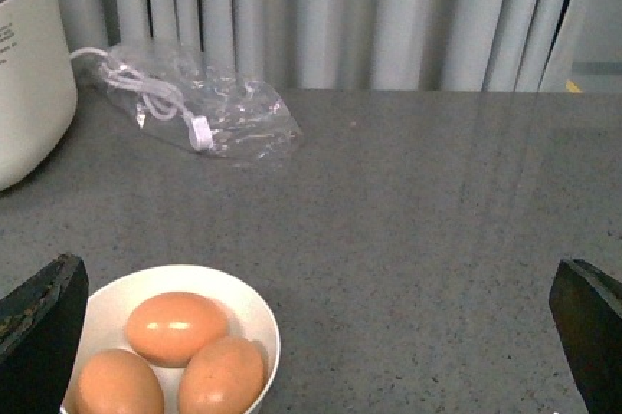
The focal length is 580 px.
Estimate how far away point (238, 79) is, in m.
0.601
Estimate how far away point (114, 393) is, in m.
0.282
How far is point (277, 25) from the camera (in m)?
0.674
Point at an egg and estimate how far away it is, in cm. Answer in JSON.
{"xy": [120, 393], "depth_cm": 28.2}
